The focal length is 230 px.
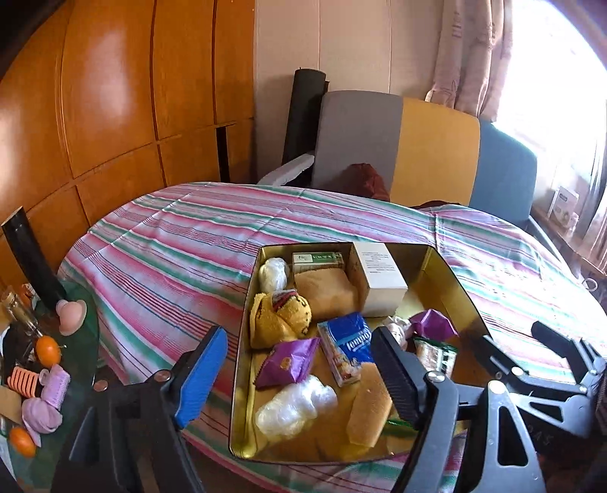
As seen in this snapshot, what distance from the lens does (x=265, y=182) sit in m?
0.731

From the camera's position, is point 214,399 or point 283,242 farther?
point 283,242

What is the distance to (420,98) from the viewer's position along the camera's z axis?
0.869 meters

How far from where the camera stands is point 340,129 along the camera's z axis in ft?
3.041

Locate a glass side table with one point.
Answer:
[87,341]

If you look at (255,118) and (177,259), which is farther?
(255,118)

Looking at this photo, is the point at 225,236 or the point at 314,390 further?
the point at 225,236

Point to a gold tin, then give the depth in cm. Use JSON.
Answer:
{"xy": [243, 379], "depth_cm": 19.7}

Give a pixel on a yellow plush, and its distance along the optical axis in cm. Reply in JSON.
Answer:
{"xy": [276, 314], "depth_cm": 24.0}

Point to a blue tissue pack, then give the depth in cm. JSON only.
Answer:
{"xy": [349, 348], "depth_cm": 22.2}

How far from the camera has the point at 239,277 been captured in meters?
0.352

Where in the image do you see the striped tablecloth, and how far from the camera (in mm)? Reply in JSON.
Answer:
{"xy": [170, 247], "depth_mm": 417}

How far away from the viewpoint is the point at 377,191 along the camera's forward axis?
867 millimetres

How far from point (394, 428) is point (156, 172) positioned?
1.037 m

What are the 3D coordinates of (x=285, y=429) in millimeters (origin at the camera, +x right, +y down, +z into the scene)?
(-11, 137, 160)

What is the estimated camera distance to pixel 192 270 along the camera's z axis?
0.364 metres

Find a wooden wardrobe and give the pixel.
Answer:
[113, 94]

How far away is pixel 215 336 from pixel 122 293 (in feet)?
1.096

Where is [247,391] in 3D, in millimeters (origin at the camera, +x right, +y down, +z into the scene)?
(-51, 126, 204)

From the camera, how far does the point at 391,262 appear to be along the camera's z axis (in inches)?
11.27

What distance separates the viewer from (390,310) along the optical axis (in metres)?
0.275

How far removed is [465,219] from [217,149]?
3.704 ft

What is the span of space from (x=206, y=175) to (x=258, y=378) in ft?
3.569
